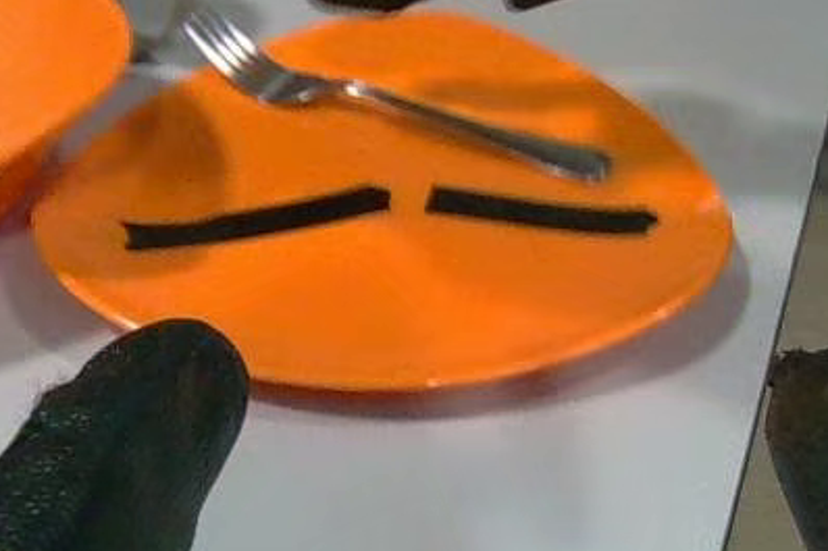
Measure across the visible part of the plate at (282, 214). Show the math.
True span ≈ 22.0 cm
Edges: (35, 240), (703, 172)
Span in the image = sqrt((703 - 35)^2 + (240 - 172)^2) = 671 px
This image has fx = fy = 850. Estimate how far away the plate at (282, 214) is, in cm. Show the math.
Depth = focal length * true span / span in the image = 850 * 22.0 / 671 = 27.9 cm
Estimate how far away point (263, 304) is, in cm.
25.4
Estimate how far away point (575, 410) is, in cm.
23.3
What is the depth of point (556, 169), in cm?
30.8
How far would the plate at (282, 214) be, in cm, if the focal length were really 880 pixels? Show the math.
Depth = focal length * true span / span in the image = 880 * 22.0 / 671 = 28.9 cm
